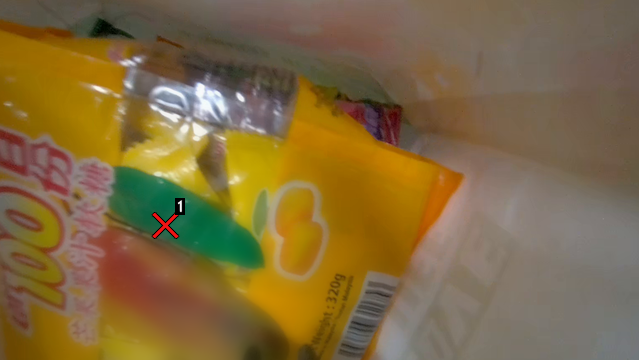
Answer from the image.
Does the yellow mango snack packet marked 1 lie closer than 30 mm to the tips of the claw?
no

